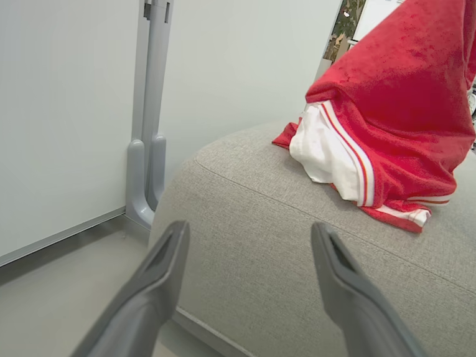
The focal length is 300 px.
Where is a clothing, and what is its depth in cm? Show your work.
Position in the image: (380, 139)
Opposite edges: (343, 55), (472, 142)
Size in pixels = sqrt((472 - 343)^2 + (142 - 55)^2) = 156 px
Real size: about 18.2 cm
Distance from the camera = focal length * real size / size in pixels = 300 * 18.2 / 156 = 35.0 cm
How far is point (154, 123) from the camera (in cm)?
65.9
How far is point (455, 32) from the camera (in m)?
0.305
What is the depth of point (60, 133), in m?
0.485
